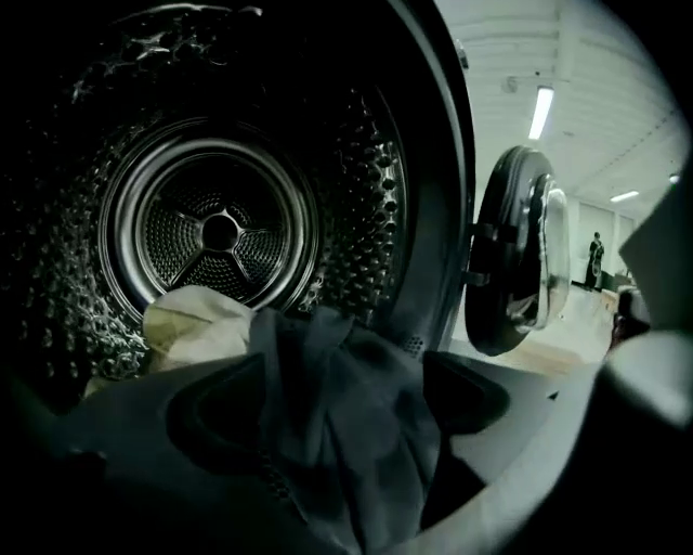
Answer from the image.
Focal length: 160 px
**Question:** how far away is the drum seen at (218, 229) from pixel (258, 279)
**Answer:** 7.1 inches.

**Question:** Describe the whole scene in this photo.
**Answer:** A wide-angle view looks into the dark, shiny metal drum of a front-loading laundry machine, with a pale cloth and a dark cloth at its opening. To the right is the machine's round door, and beyond it a bright white room with ceiling lights and a dark upright figure in the distance. Dark, blurry shapes frame the edges of the view.

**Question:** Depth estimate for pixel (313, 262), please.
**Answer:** 21.1 inches.

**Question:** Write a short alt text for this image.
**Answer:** A gripper's-eye view into a laundry machine drum with a pale cloth and a dark cloth at the opening.

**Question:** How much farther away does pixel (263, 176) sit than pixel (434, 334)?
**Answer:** 7.3 inches.

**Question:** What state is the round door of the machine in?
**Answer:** Open

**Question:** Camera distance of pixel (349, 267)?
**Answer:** 17.9 inches.

